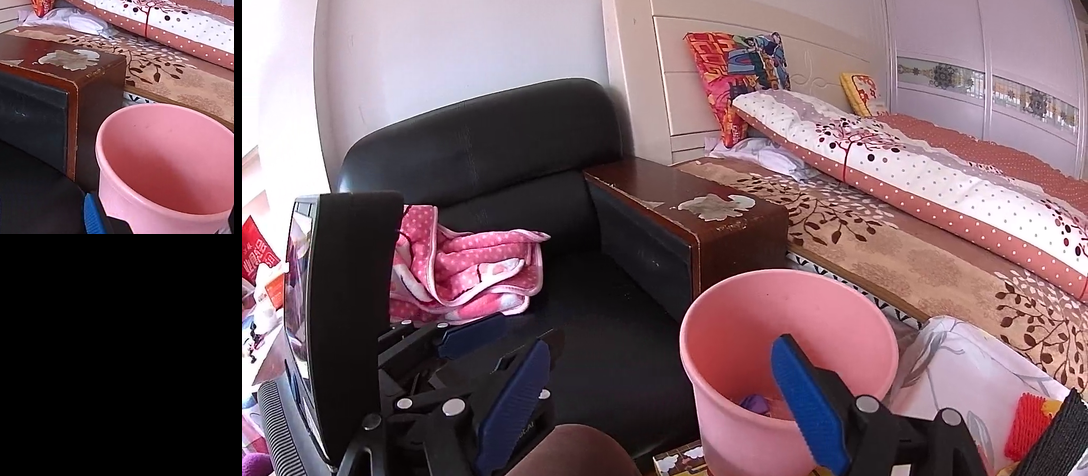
**How much extra distance from the camera does the surface at (223, 18) have compared with the surface at (215, 114)?**
about 0.220 m

**Out of the surface at (99, 22) and the dark wooden armrest seen at (41, 66), which is closer in?**
the dark wooden armrest seen at (41, 66)

**How much distance separates the camera from the surface at (187, 44)?**
about 0.684 m

**0.2 m: is the surface at (81, 112) farther than that from the camera?**
yes

**Is distance camera to the surface at (143, 232) smaller than 0.16 m?**
no

